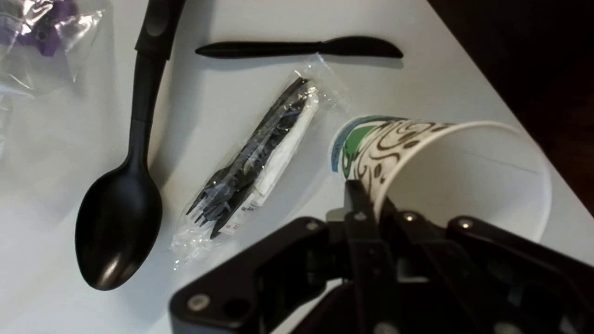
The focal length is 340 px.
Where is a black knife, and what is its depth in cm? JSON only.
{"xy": [301, 48], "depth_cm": 26.4}
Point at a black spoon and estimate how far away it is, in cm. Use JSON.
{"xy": [118, 228], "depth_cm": 27.3}
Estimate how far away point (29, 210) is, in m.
0.29
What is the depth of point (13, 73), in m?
0.25
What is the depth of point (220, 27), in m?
0.26
